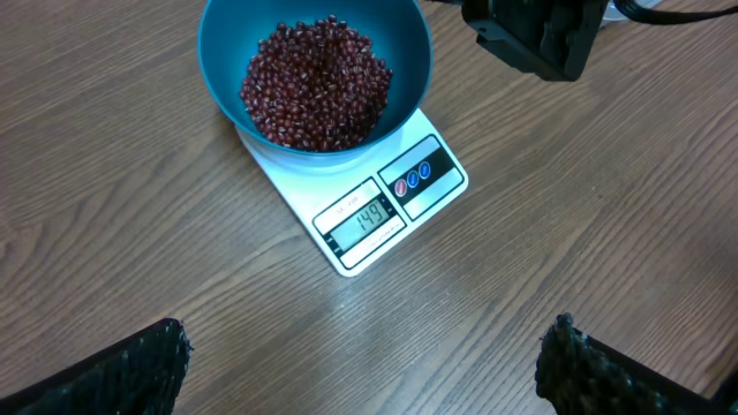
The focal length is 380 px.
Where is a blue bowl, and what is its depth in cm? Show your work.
Position in the image: (239, 22)
Opposite edges: (204, 77), (430, 77)
Size in the image = 430 - 204 = 226 px
Actual size ~ 15.9 cm
Distance = focal length * actual size / size in the image = 380 * 15.9 / 226 = 26.7 cm
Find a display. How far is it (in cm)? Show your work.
Position in the image: (364, 220)
Opposite edges: (337, 242), (383, 207)
Size in the image = sqrt((383 - 337)**2 + (242 - 207)**2) = 58 px
Actual size ~ 5.1 cm
Distance = focal length * actual size / size in the image = 380 * 5.1 / 58 = 33.4 cm
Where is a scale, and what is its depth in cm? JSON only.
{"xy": [362, 196], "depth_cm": 33.4}
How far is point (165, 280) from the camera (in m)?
0.316
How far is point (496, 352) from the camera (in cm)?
34.3
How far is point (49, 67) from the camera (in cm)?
33.9
